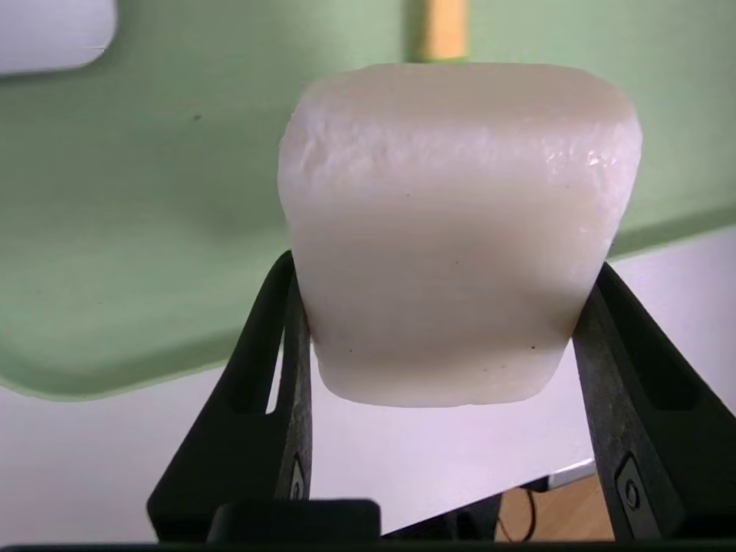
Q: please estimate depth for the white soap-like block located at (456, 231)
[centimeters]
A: 9 cm
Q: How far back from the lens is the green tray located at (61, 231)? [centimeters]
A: 17 cm
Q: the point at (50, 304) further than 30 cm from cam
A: no
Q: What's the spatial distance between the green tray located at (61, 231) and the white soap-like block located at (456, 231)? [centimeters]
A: 14 cm
